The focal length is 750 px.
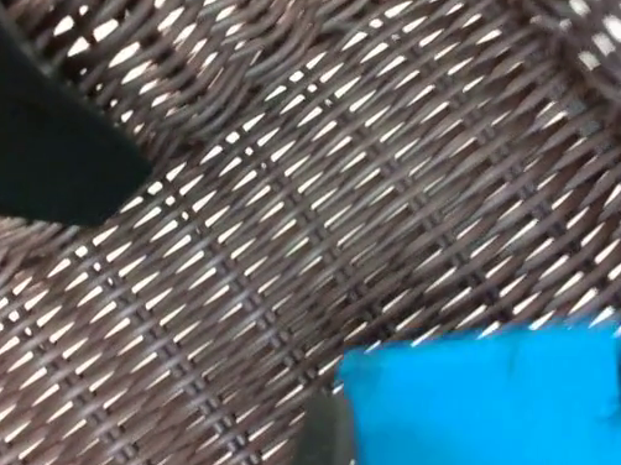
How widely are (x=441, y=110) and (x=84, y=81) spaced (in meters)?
0.096

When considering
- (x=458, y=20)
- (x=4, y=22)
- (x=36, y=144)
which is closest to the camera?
(x=4, y=22)

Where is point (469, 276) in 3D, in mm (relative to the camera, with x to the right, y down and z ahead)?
(41, 12, 199)

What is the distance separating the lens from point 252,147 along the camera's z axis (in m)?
0.208

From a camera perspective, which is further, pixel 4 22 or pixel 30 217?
pixel 30 217

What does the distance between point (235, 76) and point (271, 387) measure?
0.267 ft

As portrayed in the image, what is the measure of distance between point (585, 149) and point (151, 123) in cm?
11.3

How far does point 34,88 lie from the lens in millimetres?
143

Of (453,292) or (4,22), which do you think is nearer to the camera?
(4,22)

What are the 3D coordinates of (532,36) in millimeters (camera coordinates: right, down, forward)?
(60, -53, 209)

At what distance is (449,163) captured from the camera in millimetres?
204

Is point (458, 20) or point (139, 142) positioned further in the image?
point (458, 20)

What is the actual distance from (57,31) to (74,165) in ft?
0.096

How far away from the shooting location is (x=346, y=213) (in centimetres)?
20.3

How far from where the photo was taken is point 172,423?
19.8 cm

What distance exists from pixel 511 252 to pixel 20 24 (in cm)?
13.0

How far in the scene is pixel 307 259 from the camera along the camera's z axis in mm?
202

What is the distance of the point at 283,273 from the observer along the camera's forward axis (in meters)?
0.202

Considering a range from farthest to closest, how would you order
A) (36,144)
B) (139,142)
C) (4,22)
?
(139,142), (36,144), (4,22)

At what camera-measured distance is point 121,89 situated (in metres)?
0.167

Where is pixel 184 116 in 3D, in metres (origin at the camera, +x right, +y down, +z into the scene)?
(-0.032, -0.029, 0.189)

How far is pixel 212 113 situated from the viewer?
19.4 centimetres

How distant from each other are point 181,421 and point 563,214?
0.114 meters
